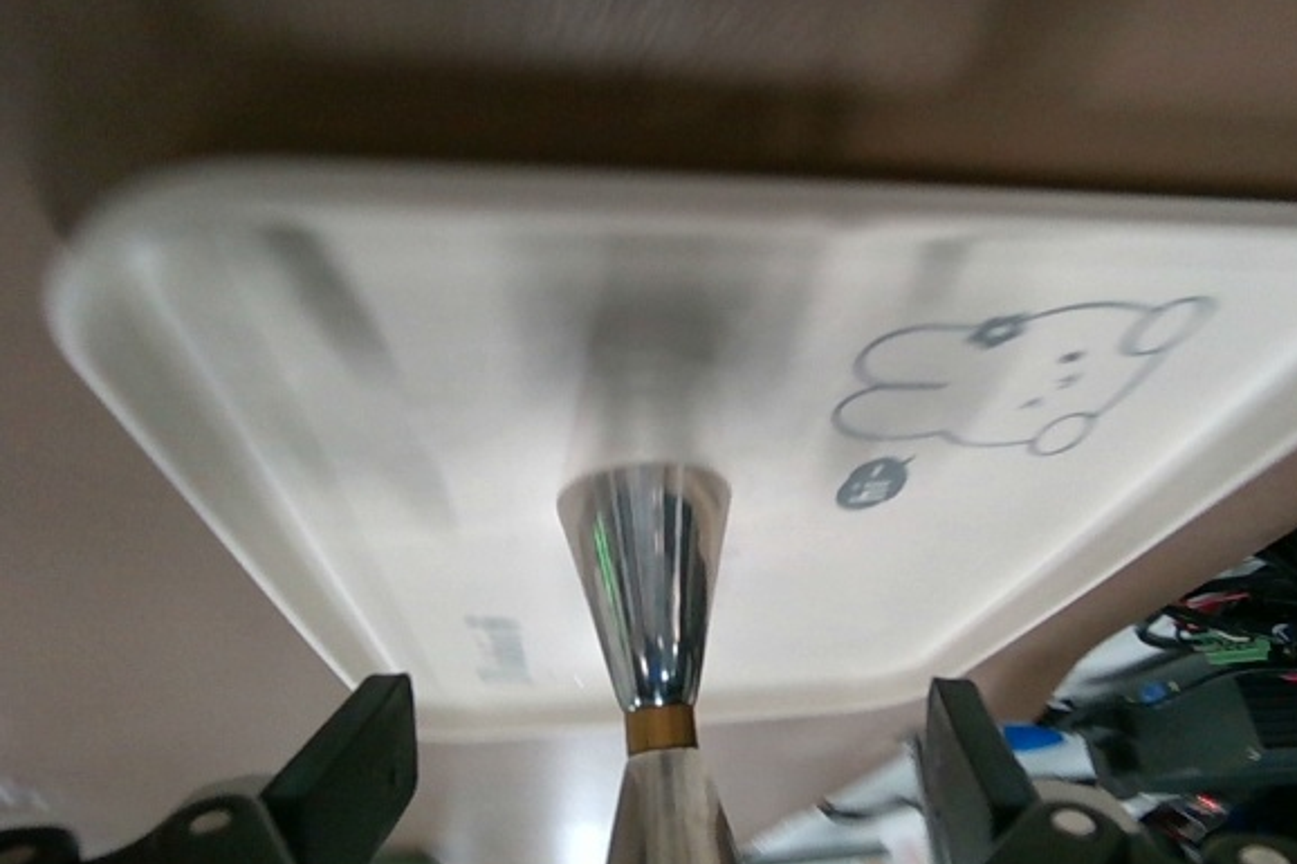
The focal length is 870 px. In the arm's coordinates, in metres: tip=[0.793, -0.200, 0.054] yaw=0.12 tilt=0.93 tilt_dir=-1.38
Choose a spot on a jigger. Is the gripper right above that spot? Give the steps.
Jigger: pixel (640, 524)
Going straight down, the gripper lands at: (670, 728)
Gap right in the picture ~ -0.004 m
Gap up in the picture ~ -0.005 m (measured parallel to the ground, though from here the point appears above the landing spot)
Picture right, in the arm's axes = (cos(yaw), sin(yaw)) = (cos(0.12), sin(0.12)) = (0.993, 0.120)
Picture up, in the arm's axes = (-sin(yaw), cos(yaw)) = (-0.120, 0.993)
Move = gap right * picture right + gap up * picture up = -0.004 * (0.993, 0.120) + (-0.005) * (-0.120, 0.993) = (-0.003, -0.005) m
Target = tip + move = (0.793, -0.200) + (-0.003, -0.005) = (0.790, -0.205) m
Length of the move = sqrt((-0.003)**2 + (-0.005)**2) = 0.006 m
Lined up (within 0.02 m)? 0.006 < 0.02, so yes
